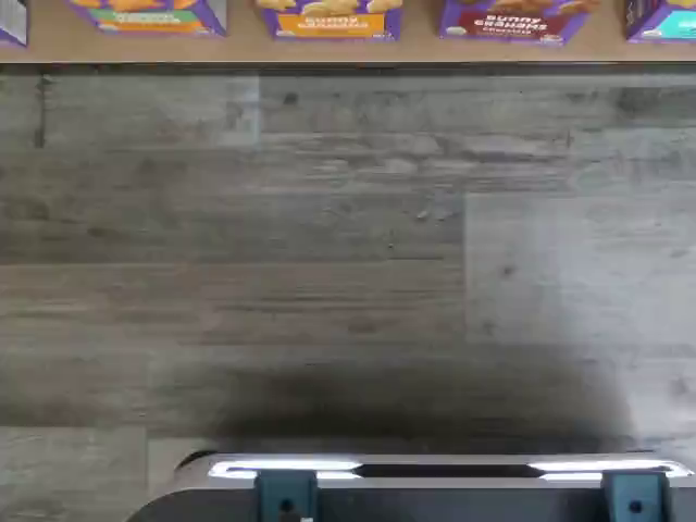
- How far away from the viewer does the purple box at column 511, row 22 sit? Use inches.
- The camera depth at the purple box at column 511, row 22 is 25.8 inches.
- Checking: how far is pixel column 51, row 413 from my camera right now? Use inches.
- The depth of pixel column 51, row 413 is 31.6 inches.
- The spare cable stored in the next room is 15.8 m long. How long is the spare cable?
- 15.8 m
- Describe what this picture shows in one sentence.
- A camera looks at a mostly bare, grey wood-grain surface, with a row of purple snack boxes along the top edge and part of a dark gripper along the bottom.
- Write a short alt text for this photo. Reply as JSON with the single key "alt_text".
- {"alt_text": "Purple snack boxes on a tan surface at the edge of a grey wood-look surface, with part of a gripper in view"}
- Quick one: depth of pixel column 644, row 215? Use inches.
- The range from the camera to pixel column 644, row 215 is 30.9 inches.
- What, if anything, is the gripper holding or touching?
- Nothing visible
